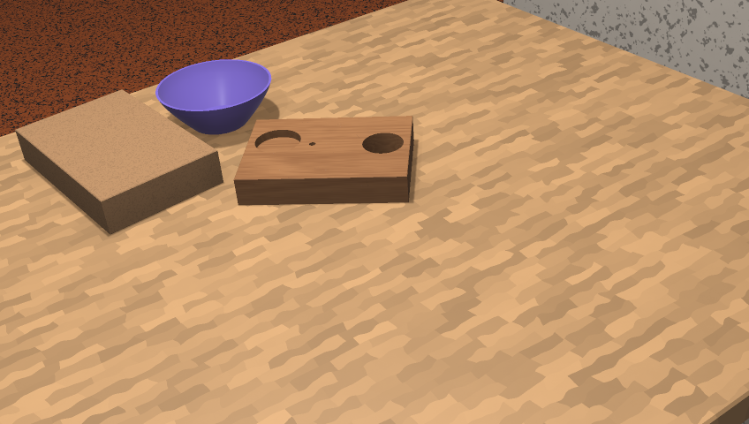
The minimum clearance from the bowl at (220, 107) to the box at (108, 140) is 0.9cm.
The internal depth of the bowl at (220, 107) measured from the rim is 4.1cm.
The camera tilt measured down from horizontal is 34 degrees.
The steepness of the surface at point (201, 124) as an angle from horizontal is 53 degrees.
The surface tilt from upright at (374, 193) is 0 degrees.
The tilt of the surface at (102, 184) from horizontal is 0 degrees.
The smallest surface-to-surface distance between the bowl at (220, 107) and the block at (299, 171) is 1.9cm.
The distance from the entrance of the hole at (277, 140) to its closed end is 0.9cm.
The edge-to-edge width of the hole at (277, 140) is 4.5cm.
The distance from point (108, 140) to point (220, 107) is 15.5cm.
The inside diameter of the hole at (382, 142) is 4.0cm.
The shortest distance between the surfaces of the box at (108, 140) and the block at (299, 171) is 2.2cm.
